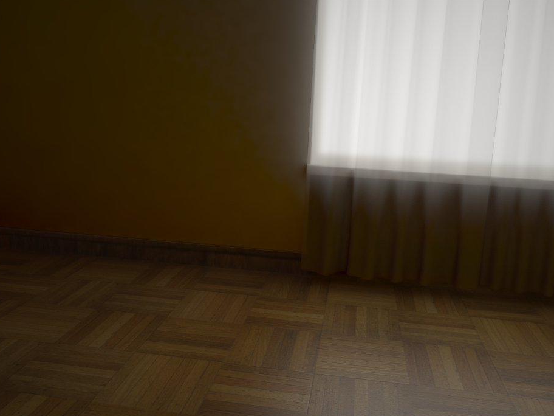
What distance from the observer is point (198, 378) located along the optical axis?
149cm

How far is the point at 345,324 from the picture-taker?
1860 mm

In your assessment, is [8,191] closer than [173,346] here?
No

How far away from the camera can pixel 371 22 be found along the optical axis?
2.00 meters

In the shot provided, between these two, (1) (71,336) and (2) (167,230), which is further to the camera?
(2) (167,230)

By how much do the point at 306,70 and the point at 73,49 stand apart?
103 centimetres

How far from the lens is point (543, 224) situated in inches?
81.7

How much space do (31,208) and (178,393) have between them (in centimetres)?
146

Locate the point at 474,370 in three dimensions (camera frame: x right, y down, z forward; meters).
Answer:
(0.57, 0.47, 1.59)

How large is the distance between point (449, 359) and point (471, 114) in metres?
0.93

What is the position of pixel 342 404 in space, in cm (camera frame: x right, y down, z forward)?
(16, 49, 139)

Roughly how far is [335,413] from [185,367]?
444mm

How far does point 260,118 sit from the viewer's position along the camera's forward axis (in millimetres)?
2235

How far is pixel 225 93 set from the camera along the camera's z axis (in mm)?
2237

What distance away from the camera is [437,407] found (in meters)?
1.40

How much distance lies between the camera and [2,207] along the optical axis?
2.51 m

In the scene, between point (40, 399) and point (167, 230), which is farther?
point (167, 230)

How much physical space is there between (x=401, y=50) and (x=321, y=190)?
2.07 ft

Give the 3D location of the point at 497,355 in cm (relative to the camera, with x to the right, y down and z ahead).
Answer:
(68, 45, 168)

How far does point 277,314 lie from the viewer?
1922 mm

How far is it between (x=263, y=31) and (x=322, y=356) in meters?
1.29

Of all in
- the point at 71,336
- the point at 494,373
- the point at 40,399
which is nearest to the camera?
the point at 40,399

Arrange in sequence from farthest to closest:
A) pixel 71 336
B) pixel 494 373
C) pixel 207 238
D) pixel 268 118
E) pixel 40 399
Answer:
1. pixel 207 238
2. pixel 268 118
3. pixel 71 336
4. pixel 494 373
5. pixel 40 399
